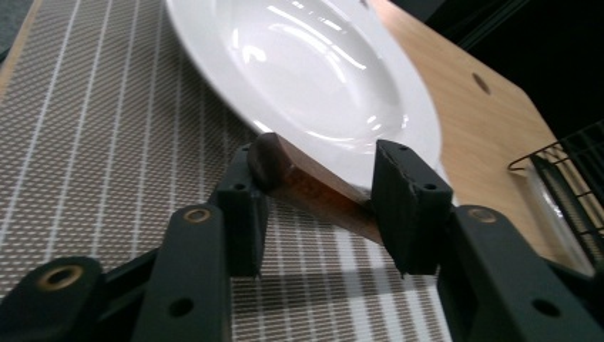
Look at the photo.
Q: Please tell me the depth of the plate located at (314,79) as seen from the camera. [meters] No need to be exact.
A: 0.23
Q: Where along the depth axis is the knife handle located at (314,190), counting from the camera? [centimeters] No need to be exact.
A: 9
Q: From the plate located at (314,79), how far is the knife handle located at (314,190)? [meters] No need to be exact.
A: 0.16
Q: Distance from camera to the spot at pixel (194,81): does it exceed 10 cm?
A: yes
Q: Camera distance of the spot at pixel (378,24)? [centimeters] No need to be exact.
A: 28
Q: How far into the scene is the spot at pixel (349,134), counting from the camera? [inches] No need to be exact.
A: 9
